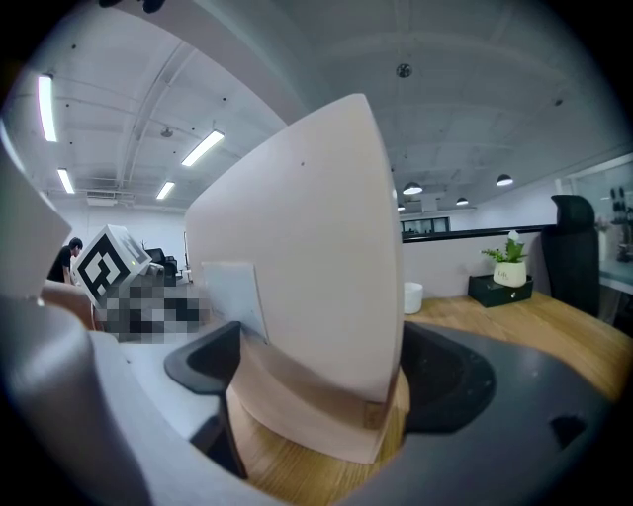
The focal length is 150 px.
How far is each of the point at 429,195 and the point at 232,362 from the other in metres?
6.993

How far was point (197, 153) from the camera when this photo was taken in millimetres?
1859

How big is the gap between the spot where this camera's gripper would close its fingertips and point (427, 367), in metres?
0.083

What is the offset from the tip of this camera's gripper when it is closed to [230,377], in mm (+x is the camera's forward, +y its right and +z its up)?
(-47, -40, -17)

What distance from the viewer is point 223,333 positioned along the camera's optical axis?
0.062 metres

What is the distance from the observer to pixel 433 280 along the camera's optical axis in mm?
498

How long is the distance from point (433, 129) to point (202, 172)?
5.964 m

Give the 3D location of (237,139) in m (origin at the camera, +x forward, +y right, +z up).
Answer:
(2.693, -1.776, 2.485)

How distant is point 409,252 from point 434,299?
21.9cm

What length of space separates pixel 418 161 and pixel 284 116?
4476mm

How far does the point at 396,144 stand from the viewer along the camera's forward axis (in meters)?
3.065

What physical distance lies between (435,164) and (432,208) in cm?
185.8

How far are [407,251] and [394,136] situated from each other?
3.847m

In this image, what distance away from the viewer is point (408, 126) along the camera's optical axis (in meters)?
2.441

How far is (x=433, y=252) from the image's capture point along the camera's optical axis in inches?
19.46

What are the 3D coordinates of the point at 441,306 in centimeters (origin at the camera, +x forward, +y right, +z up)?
(42.1, 45.0, -20.7)

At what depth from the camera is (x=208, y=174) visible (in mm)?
3370

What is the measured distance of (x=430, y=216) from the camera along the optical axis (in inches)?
196.49

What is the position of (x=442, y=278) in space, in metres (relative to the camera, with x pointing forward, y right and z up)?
(0.483, 0.504, -0.116)

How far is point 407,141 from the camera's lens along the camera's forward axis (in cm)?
290.3

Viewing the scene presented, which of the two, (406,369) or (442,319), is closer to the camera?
(406,369)

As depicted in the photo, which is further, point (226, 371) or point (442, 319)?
point (442, 319)

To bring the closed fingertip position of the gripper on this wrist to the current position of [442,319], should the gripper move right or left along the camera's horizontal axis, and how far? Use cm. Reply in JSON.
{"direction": "right", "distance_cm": 39.4}
